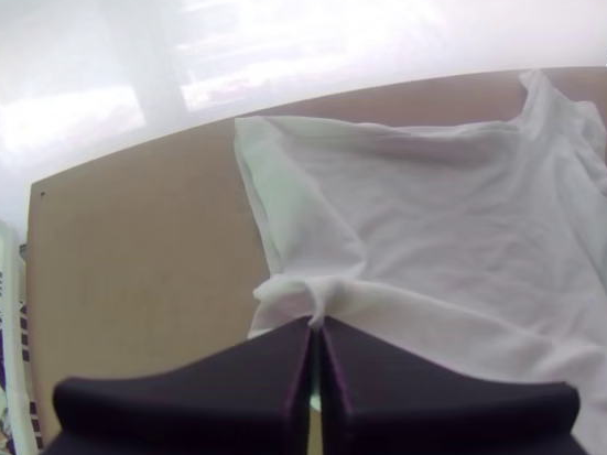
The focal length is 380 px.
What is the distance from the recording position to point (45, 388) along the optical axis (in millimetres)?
310

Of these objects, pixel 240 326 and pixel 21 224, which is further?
pixel 21 224

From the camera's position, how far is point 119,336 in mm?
340

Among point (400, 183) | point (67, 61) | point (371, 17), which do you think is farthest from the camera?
point (371, 17)

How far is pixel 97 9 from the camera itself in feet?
1.479

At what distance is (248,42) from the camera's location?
61.7 centimetres

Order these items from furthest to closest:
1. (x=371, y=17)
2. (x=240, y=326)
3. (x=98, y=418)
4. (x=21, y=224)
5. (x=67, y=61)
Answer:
(x=21, y=224) → (x=371, y=17) → (x=67, y=61) → (x=240, y=326) → (x=98, y=418)

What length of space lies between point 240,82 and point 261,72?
0.044m

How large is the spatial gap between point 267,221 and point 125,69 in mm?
422

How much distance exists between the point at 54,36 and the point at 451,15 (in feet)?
2.442

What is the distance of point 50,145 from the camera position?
63.1 cm

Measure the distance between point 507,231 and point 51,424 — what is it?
0.542 metres

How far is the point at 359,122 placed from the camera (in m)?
0.463

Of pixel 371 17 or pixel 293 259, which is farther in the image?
pixel 371 17

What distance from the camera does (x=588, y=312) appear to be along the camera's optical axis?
0.329 metres

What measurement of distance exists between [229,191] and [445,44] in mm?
617

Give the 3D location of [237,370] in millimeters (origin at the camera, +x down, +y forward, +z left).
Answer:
(25, 61, 11)

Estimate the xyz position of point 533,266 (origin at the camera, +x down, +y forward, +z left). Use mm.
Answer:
(43, 367, -256)

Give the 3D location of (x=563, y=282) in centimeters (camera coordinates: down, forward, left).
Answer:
(6.2, 35.3, -29.3)

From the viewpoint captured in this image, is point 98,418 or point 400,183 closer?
point 98,418

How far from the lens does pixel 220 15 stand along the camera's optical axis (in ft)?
1.812

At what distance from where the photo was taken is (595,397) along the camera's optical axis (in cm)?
27.8

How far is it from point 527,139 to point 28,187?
0.950m
